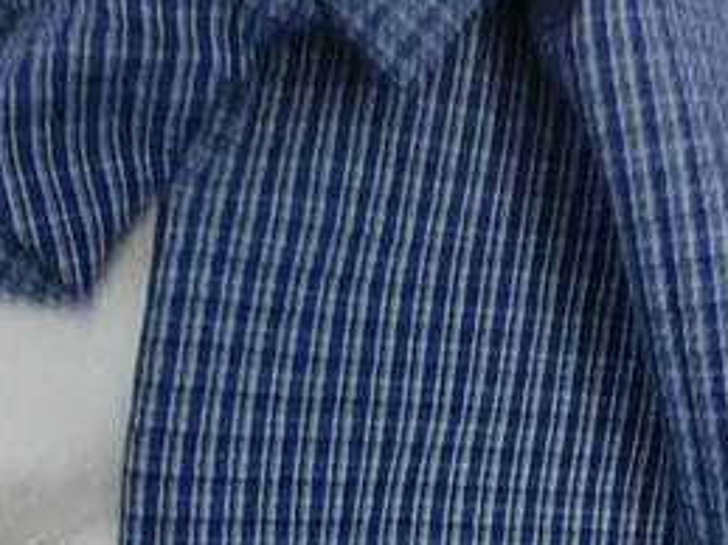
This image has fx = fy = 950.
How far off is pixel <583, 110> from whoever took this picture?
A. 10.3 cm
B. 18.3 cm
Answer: B
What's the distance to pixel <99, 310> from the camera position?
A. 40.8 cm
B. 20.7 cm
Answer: B
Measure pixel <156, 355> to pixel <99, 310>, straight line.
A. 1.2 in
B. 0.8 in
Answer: B
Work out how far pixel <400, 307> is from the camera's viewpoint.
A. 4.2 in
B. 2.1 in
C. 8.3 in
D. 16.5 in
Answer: C
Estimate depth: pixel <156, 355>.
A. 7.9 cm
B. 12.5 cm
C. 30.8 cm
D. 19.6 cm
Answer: D
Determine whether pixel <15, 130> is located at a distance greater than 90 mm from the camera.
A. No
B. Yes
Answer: B
